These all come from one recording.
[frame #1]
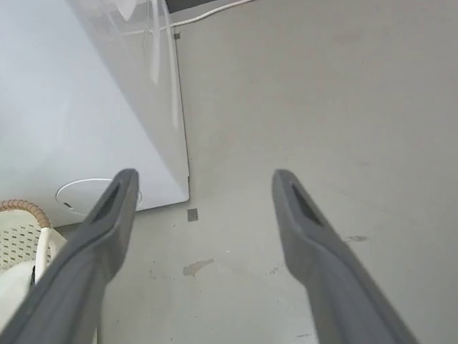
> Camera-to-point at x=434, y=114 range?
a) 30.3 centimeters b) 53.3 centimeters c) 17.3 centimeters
b
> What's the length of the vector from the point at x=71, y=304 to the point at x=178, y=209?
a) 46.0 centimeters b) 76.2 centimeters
a
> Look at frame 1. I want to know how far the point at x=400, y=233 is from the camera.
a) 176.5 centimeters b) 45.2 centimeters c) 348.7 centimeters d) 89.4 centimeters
b
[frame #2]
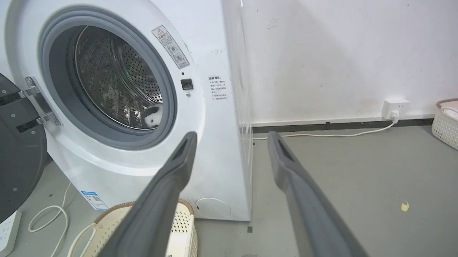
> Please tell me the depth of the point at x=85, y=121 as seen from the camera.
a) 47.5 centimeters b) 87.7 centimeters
a
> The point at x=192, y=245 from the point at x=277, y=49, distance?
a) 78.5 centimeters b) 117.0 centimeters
a
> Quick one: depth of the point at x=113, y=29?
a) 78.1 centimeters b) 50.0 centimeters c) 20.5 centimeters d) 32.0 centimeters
d
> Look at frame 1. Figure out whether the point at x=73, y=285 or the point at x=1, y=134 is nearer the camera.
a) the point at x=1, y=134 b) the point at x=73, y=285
b
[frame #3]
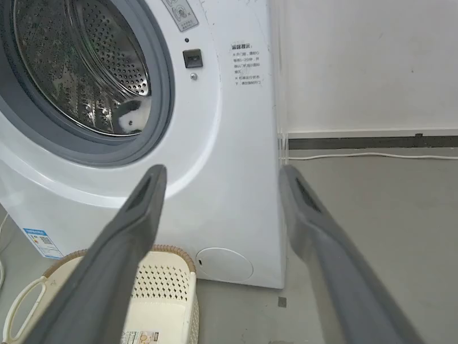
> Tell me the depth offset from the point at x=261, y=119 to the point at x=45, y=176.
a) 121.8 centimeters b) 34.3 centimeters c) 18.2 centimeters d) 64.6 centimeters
c
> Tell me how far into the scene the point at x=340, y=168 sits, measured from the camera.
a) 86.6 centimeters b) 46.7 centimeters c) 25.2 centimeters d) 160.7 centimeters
a
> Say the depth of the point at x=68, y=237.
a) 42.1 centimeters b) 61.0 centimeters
b
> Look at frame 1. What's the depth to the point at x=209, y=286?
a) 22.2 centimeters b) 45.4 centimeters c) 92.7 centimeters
b
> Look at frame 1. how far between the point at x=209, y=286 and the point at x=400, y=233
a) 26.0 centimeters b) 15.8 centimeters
a
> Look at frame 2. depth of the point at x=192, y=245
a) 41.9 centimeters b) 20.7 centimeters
a
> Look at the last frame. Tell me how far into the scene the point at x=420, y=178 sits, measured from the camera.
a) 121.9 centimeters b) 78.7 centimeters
b
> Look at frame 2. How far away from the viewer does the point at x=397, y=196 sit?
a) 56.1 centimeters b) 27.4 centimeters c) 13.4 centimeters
a
